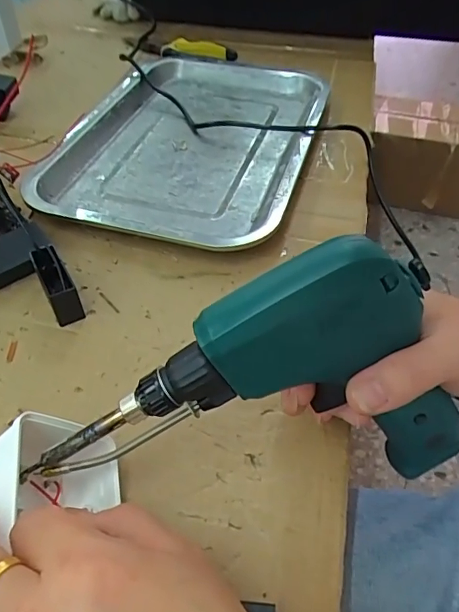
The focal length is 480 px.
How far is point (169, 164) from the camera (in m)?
0.43
